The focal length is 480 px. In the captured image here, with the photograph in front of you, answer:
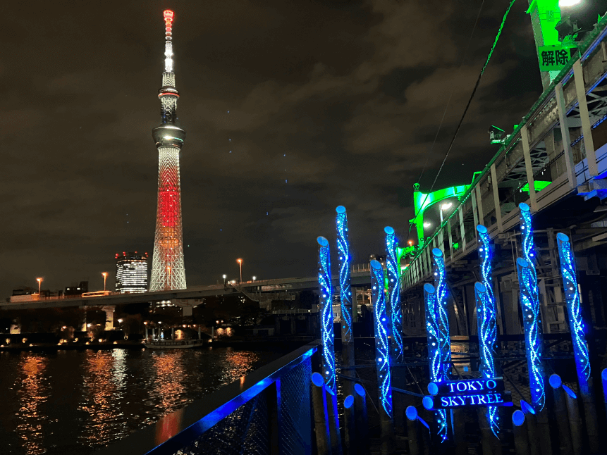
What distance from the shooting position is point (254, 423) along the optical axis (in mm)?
3864

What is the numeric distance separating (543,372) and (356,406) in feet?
23.0

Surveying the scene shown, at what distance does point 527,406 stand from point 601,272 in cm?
500

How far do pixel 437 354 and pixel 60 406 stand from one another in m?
35.8

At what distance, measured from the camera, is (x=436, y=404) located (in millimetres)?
10485

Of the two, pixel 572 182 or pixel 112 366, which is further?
pixel 112 366

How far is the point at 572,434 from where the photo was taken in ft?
38.8

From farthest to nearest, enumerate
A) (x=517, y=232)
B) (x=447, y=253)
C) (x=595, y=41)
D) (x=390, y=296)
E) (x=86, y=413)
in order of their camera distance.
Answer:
(x=86, y=413)
(x=447, y=253)
(x=390, y=296)
(x=517, y=232)
(x=595, y=41)

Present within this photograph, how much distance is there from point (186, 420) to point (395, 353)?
13428 millimetres

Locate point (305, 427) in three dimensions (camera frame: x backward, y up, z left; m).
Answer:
(-8.53, -3.52, -0.04)

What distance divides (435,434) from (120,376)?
4615 centimetres

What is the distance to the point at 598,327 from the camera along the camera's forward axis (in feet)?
48.2

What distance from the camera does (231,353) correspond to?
255 ft

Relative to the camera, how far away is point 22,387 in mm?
47609

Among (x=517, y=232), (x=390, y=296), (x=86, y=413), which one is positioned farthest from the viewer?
(x=86, y=413)

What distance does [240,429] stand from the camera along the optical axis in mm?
3356

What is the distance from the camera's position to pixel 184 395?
40066 mm

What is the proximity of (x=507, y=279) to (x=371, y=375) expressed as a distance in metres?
18.2

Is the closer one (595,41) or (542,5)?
(595,41)

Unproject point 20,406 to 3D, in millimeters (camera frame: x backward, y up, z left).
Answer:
(-38218, -14170, 22326)

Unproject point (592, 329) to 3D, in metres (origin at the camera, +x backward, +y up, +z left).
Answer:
(-13.34, -2.82, -7.94)

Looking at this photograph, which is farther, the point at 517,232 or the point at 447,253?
the point at 447,253

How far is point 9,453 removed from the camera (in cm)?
2639
